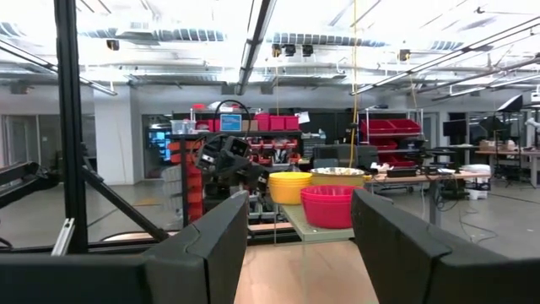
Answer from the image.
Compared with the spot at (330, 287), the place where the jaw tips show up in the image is higher.
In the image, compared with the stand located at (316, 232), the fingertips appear higher.
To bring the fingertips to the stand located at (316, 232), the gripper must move 6.5 cm right, 22.5 cm down and 28.0 cm forward.
